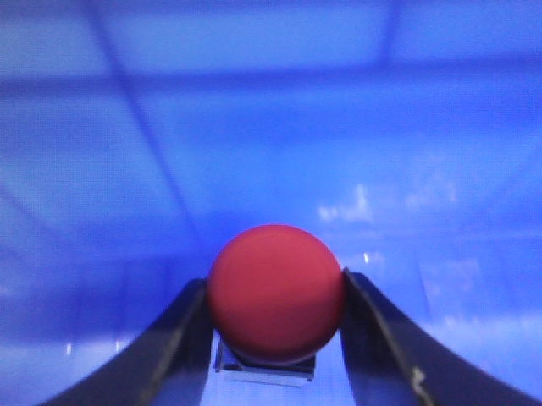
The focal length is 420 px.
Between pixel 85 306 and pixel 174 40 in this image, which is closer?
pixel 174 40

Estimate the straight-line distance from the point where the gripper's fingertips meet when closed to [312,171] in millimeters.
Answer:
64

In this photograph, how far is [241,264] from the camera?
113 mm

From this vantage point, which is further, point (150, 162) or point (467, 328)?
point (467, 328)

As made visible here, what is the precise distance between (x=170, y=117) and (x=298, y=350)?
8.0cm

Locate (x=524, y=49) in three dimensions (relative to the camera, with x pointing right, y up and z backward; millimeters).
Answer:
(72, 41, -119)

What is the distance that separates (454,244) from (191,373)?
182mm

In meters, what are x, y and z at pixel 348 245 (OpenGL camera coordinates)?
(0.044, -0.029, -0.227)

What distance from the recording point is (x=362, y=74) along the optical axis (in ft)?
0.403

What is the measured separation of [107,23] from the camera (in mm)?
104

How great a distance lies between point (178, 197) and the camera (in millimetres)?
175

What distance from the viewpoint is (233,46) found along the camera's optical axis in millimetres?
112

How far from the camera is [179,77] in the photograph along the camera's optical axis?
0.393 feet

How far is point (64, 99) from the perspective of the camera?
125 mm

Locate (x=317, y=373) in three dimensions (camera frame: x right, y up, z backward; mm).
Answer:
(24, -88, -204)

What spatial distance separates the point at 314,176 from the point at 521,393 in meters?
0.113

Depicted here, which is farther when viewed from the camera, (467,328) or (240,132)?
(467,328)

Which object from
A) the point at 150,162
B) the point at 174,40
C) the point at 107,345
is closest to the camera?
the point at 174,40

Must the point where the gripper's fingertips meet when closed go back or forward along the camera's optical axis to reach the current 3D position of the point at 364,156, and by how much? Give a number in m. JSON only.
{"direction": "forward", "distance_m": 0.041}

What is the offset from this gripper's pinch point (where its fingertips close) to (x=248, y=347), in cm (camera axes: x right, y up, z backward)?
(-0.8, -0.7, 1.2)

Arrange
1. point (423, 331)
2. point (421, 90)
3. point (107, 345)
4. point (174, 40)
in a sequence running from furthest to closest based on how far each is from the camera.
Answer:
point (107, 345), point (421, 90), point (174, 40), point (423, 331)

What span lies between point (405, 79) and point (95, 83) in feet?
0.297

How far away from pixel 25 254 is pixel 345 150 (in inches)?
6.79

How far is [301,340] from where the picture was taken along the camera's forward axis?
0.104 m

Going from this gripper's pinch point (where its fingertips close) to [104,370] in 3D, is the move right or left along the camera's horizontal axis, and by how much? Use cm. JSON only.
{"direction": "left", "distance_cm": 3.1}

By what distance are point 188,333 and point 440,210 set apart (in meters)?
0.151

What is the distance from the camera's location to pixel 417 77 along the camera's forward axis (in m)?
0.125
